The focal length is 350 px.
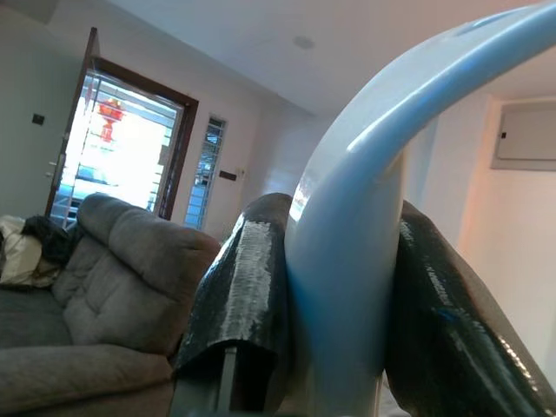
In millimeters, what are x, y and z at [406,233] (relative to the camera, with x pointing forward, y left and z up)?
(65, -24, -6)

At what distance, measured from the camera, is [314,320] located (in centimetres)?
6.3

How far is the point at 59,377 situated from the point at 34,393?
0.053 meters

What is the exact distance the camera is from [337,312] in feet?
0.203

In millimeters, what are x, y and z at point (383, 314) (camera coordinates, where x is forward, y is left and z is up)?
(64, -19, -20)

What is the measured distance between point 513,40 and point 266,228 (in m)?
0.057

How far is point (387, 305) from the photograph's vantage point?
6.4 centimetres

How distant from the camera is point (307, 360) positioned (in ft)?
0.216

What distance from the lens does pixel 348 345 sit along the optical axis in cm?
6.4

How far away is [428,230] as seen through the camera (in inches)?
2.61

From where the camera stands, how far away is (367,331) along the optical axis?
6.4 cm

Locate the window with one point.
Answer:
(122,164)

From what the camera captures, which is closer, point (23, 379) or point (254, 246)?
point (254, 246)

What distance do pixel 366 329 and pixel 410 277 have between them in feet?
0.042

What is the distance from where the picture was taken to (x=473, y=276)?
0.059 meters

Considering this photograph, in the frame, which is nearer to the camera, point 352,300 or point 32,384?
point 352,300
